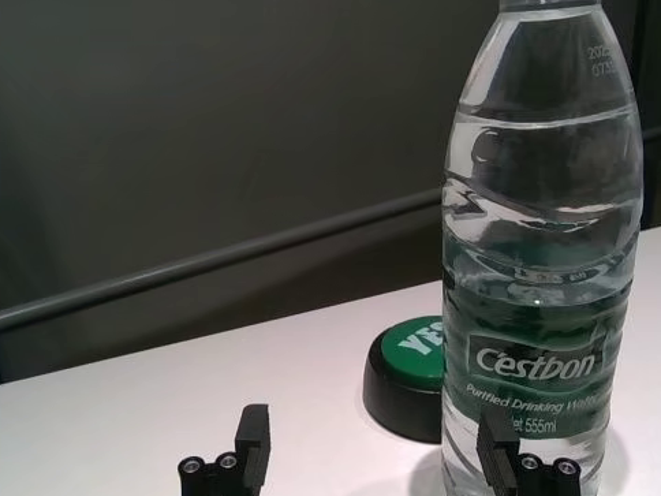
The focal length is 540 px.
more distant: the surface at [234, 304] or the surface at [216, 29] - The surface at [234, 304]
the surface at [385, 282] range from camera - 39 inches
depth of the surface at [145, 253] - 31 inches
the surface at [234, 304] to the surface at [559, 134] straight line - 30 inches
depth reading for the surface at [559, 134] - 6 inches
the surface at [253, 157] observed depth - 32 inches
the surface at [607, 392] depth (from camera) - 7 inches
